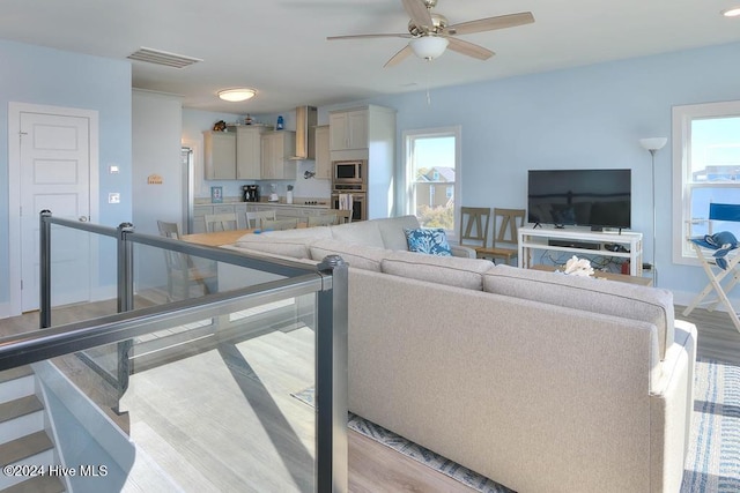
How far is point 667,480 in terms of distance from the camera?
5.12 ft

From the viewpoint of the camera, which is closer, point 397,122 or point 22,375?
point 22,375

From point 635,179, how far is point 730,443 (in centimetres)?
352

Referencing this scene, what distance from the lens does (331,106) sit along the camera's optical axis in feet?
26.0

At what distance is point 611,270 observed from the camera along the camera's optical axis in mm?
5398

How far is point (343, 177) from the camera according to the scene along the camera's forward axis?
7.20 meters

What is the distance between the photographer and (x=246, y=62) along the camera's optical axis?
513 centimetres

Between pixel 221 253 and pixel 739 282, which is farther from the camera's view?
pixel 739 282

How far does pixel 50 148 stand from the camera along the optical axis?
4605 millimetres

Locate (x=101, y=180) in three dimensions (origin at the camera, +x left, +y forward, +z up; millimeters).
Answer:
(2904, 4980, 712)

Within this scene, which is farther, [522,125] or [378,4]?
[522,125]

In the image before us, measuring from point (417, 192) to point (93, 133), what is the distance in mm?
4329

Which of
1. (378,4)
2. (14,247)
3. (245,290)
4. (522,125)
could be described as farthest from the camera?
(522,125)

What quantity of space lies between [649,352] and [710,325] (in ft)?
11.6

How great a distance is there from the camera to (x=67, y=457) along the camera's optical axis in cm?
161

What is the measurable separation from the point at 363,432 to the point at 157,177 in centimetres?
525

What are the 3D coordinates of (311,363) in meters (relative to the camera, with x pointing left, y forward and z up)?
(0.14, 1.14, -0.29)

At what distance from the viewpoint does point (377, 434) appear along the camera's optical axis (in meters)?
2.38

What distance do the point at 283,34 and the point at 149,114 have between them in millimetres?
2949

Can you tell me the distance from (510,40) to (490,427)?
3.77 m

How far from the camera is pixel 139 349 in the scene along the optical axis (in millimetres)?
1094

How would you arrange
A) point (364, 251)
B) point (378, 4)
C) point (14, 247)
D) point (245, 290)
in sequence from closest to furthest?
point (245, 290) → point (364, 251) → point (378, 4) → point (14, 247)

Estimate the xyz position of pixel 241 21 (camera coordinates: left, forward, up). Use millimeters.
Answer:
(1076, 3848, 1882)
